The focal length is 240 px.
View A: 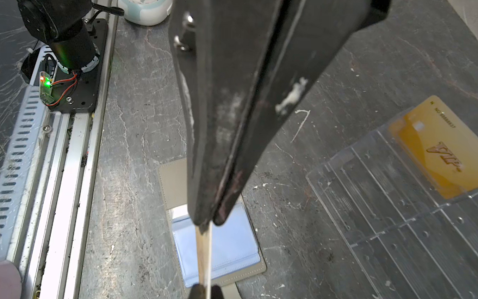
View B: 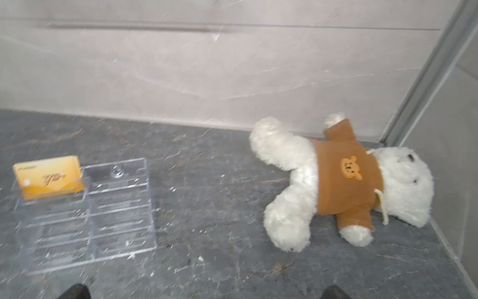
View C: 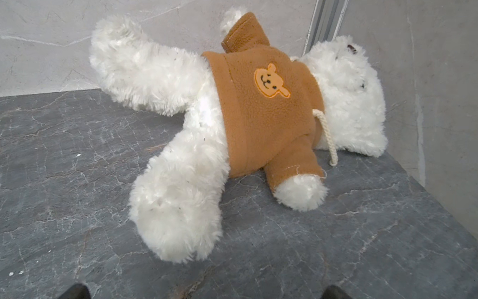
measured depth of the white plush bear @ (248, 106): 211 mm.
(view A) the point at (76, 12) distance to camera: 301 mm.
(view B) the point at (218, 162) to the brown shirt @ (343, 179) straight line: 248 mm.
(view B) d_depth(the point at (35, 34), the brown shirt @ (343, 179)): 120 mm.
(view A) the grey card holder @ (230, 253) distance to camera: 287 mm.
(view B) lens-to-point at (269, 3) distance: 483 mm.
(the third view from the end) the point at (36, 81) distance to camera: 360 mm.
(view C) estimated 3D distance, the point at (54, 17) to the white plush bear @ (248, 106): 335 mm.
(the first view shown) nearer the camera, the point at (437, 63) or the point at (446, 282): The point at (446, 282).
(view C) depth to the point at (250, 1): 398 mm.
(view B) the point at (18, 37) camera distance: 529 mm.
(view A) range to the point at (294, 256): 304 mm.
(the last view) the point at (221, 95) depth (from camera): 208 mm.
